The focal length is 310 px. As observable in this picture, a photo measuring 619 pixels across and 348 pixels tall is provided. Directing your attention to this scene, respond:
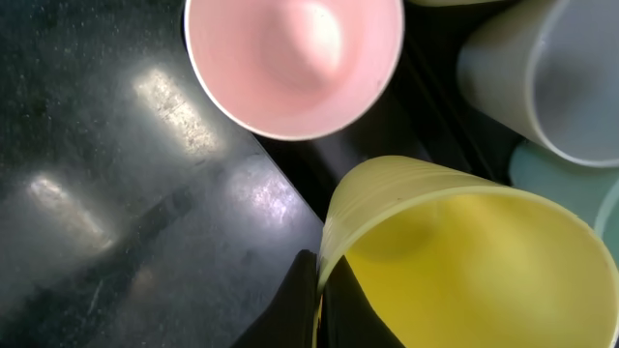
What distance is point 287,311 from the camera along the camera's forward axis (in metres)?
0.067

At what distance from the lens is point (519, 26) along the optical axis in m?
0.130

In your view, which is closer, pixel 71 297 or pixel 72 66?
pixel 72 66

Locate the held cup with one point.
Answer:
(464, 261)

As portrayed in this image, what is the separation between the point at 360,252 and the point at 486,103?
10.1 centimetres

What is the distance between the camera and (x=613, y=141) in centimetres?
13.1

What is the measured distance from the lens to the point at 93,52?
0.190m

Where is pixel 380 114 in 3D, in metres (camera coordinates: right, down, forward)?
(0.050, -0.039, 0.203)

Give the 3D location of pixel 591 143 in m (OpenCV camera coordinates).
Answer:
(0.125, -0.014, 0.135)

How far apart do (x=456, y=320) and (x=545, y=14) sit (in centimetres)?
12.0

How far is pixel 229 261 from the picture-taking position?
234mm

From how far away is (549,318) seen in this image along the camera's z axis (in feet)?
0.324

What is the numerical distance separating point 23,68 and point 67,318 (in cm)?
18.7

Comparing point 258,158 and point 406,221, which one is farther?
point 258,158

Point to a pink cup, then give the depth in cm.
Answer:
(295, 62), 18.5 cm

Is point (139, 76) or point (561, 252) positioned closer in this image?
point (561, 252)

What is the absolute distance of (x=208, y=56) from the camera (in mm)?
112

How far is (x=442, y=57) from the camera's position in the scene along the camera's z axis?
0.186m

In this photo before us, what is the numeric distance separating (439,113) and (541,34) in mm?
85
